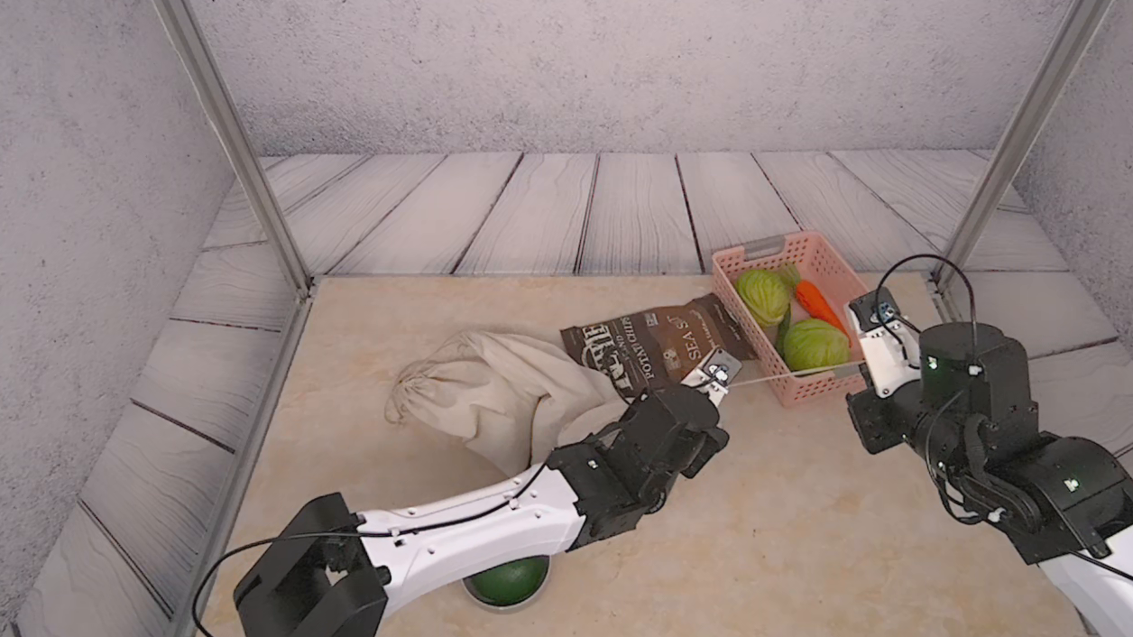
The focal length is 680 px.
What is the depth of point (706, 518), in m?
0.936
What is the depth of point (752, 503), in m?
0.952
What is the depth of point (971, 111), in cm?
102.6
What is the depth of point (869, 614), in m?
0.852
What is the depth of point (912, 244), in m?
1.222
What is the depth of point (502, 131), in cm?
105.5
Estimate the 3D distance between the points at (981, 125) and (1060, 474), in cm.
77.3
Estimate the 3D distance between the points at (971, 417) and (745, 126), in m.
0.659
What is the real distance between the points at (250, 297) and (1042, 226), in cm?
123.9
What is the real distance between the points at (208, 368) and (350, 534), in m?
0.644
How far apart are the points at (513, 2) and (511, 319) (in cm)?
50.6
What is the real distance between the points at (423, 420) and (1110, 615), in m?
0.796
